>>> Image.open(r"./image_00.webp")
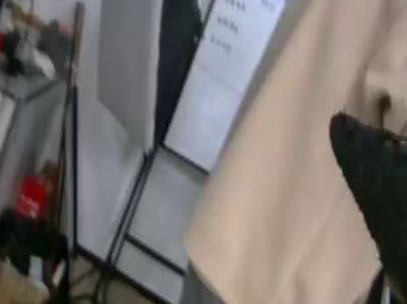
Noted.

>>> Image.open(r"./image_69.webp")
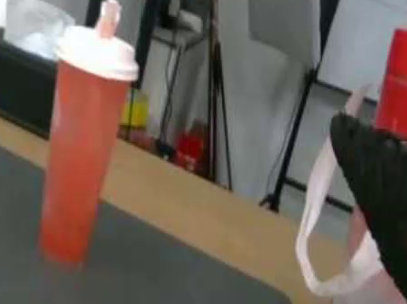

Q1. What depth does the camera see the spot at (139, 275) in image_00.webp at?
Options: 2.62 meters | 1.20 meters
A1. 2.62 meters

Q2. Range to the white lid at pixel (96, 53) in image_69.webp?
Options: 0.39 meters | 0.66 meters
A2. 0.39 meters

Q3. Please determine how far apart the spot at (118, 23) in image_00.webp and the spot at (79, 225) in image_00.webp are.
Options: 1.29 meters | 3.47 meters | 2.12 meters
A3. 1.29 meters

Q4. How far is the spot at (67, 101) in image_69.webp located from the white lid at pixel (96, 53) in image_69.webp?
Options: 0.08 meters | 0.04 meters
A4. 0.04 meters

